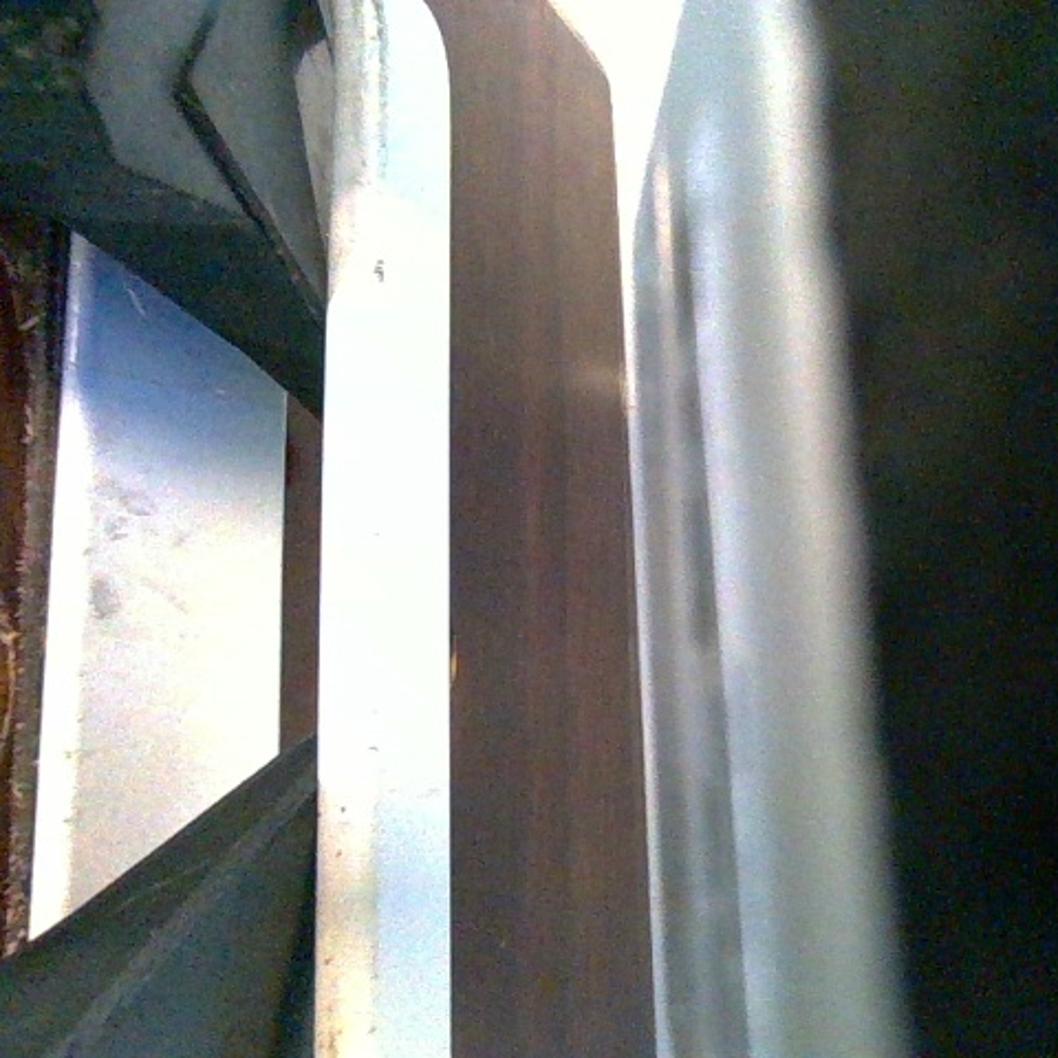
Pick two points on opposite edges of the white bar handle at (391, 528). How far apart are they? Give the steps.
True size: about 1.2 cm
Edges: (322, 528), (448, 528)
Size in pixels = 448 - 322 = 126 px
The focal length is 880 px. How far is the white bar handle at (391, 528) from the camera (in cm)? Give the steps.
Depth = focal length * true size / size in pixels = 880 * 1.2 / 126 = 8.4 cm
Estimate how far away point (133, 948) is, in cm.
6.4
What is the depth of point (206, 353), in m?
0.101
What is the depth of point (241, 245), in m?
0.077
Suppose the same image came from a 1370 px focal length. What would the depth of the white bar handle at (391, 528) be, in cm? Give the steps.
Depth = focal length * true size / size in pixels = 1370 * 1.2 / 126 = 13.0 cm
